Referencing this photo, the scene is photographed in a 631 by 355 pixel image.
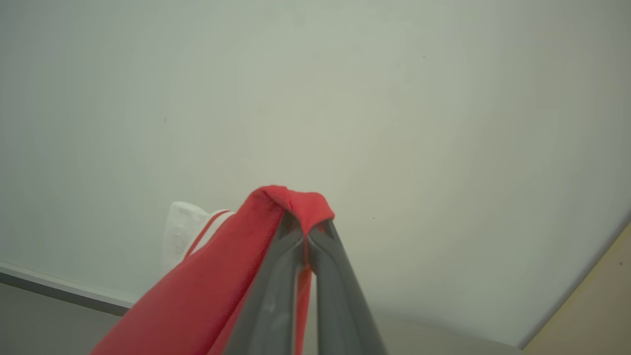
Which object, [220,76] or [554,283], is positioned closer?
[220,76]

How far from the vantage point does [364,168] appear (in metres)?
0.568

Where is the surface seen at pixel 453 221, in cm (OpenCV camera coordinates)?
(36.6, 6.3, 62.8)

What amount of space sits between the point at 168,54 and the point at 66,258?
581 mm

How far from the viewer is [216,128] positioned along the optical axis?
51.8 centimetres

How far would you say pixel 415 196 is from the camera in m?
0.598

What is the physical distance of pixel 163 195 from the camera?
55.8cm

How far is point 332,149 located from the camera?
1.801 feet

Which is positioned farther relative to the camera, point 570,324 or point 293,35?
point 570,324

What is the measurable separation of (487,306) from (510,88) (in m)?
0.641

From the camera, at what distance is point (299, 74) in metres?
0.490

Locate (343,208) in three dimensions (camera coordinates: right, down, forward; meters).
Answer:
(0.070, 0.027, 0.599)

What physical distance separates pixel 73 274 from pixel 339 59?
0.856 metres

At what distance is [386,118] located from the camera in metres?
0.529

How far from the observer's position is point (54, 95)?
470 millimetres

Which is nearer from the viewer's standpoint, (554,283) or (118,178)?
(118,178)

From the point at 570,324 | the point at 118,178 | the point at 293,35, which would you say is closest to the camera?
the point at 293,35

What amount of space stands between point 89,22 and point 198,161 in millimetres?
331

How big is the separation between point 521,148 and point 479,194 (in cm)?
14.4

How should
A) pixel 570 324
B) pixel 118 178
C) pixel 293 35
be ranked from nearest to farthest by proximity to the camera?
pixel 293 35, pixel 118 178, pixel 570 324

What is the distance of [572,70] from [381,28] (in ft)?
1.422

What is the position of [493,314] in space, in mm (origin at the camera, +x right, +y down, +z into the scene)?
(580, 380, 755)

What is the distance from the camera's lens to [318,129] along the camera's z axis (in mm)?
532
